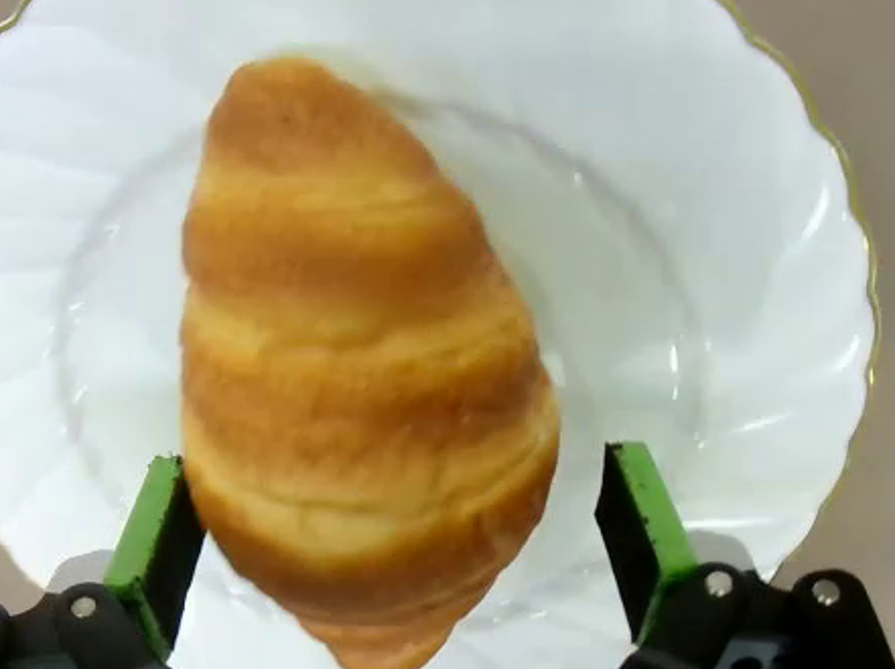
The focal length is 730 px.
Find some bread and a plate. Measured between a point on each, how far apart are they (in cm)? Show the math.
Bread: pixel (360, 355), depth ≈ 10.7 cm
Plate: pixel (21, 71), depth ≈ 12.3 cm
Difference in the image plane ≈ 8.0 cm
Depth difference = 12.3 − 10.7 = 1.6 cm
Distance = √(difference in the image plane² + depth difference²) = √(8.0² + 1.6²) = 8.2 cm
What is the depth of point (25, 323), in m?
0.150
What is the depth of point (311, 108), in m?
0.108
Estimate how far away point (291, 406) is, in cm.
10.9
